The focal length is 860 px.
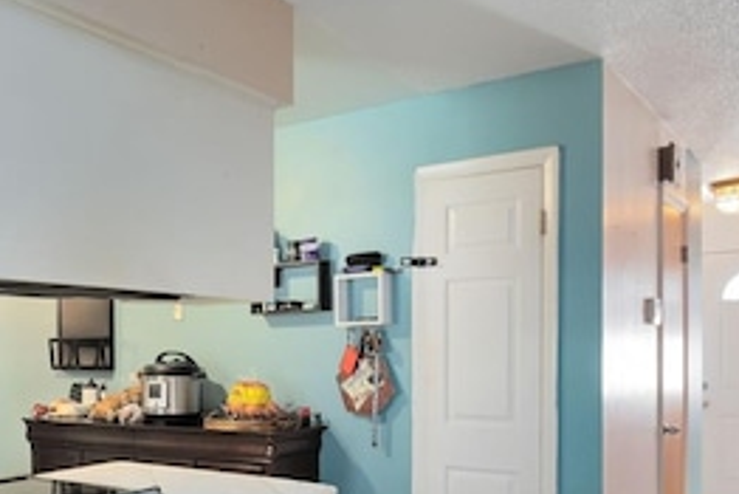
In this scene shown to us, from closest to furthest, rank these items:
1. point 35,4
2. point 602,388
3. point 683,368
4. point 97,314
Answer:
point 35,4
point 602,388
point 97,314
point 683,368

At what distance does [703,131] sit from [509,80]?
1.51 m

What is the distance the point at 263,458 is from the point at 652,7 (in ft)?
6.93

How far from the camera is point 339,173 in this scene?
4091 mm

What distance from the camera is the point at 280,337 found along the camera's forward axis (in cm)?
408

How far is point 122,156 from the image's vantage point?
2.22 metres

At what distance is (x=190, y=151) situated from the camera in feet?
8.08

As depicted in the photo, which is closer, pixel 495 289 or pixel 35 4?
pixel 35 4

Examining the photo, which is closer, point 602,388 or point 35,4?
point 35,4

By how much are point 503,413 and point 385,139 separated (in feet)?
4.26

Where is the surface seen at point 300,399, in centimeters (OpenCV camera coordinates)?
(-33, 72, 401)

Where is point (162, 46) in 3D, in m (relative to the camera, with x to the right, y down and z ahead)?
(-0.57, -0.54, 2.33)

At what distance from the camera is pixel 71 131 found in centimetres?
206

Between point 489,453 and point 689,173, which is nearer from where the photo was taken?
point 489,453

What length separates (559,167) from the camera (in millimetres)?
3635

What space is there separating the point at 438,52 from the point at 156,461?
2060mm

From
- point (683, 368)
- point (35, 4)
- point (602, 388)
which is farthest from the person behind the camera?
point (683, 368)

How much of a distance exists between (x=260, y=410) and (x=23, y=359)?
1.71 metres

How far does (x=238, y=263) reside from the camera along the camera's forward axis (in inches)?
104

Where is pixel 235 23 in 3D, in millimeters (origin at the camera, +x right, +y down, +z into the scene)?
(-413, -656, 2630)

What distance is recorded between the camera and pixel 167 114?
2384 millimetres

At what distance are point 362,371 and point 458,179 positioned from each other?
35.7 inches

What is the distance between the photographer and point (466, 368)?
12.2ft
